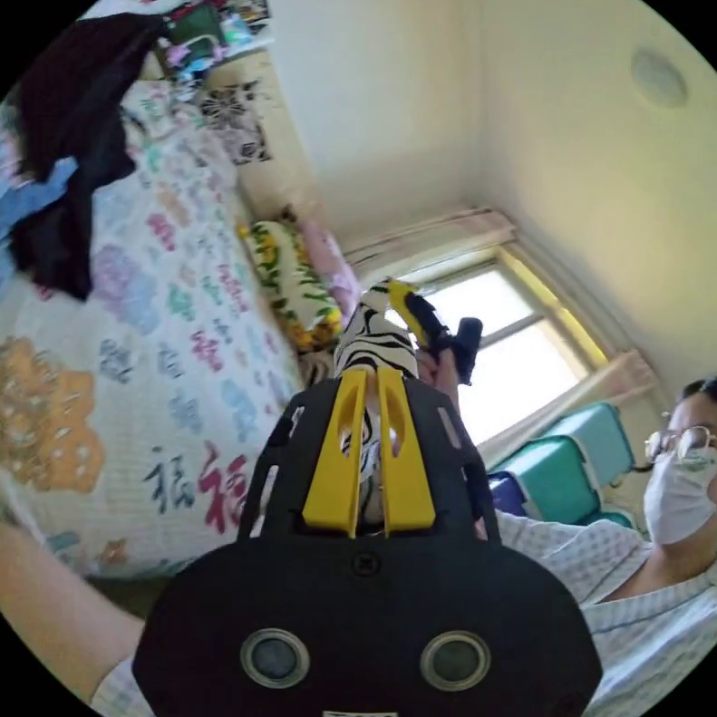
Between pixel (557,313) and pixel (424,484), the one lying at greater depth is pixel (557,313).
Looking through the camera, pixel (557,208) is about 163 centimetres away.
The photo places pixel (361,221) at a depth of 252 centimetres.
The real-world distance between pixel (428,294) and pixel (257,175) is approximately 190 centimetres.
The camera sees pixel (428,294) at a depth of 240 centimetres.
